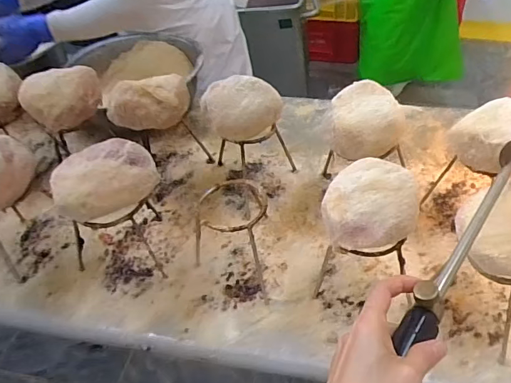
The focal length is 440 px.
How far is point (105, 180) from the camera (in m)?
0.574
